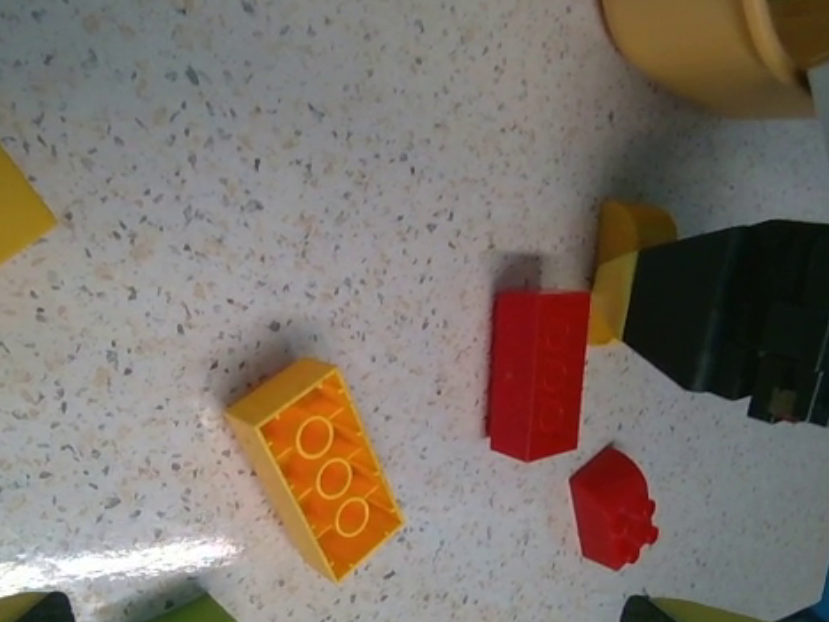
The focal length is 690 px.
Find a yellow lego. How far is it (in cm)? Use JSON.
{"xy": [298, 427], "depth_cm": 19.9}
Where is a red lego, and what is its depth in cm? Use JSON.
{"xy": [539, 344], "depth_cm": 25.5}
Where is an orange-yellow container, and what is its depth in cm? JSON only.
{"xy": [688, 15], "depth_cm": 24.2}
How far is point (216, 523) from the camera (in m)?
0.215
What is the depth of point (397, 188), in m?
0.232
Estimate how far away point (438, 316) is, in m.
0.253
